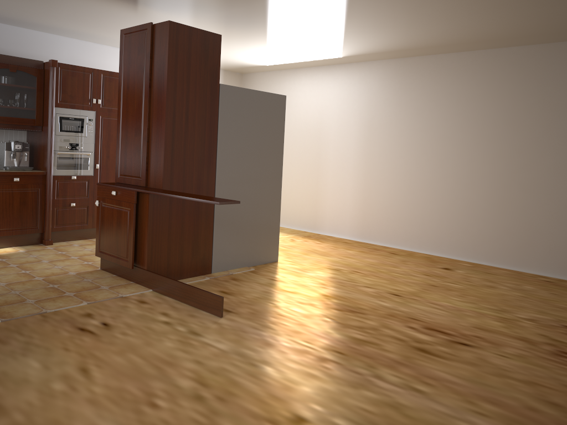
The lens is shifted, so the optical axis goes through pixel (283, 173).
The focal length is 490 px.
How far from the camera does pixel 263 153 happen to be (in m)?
4.94

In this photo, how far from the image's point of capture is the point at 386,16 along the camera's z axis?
4.49 meters

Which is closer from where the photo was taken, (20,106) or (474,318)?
(474,318)

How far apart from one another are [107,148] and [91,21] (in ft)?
4.94

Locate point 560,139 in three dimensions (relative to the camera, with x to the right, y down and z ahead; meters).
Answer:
(2.88, -0.35, 5.10)

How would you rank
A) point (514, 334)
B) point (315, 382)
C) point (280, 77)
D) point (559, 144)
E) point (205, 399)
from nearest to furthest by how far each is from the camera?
point (205, 399)
point (315, 382)
point (514, 334)
point (559, 144)
point (280, 77)

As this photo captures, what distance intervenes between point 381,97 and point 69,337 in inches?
191

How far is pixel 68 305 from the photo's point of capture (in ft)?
11.3

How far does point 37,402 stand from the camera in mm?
2176

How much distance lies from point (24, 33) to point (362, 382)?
5.39 metres

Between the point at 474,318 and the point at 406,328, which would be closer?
the point at 406,328

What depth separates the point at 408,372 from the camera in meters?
2.66

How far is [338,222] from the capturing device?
6.97 m

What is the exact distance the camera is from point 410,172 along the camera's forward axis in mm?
6229

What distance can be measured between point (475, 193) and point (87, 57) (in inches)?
200

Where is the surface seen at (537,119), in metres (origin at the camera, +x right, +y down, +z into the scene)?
(2.72, -0.57, 5.24)

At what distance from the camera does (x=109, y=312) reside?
3.38 m

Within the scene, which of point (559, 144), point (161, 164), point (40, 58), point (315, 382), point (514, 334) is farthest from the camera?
point (40, 58)

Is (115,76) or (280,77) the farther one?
(280,77)

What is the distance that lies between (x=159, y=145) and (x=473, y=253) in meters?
3.80

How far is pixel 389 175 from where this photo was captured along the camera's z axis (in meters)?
6.42

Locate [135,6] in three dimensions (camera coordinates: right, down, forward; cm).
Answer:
(-138, -156, 458)

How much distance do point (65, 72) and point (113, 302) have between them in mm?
3062
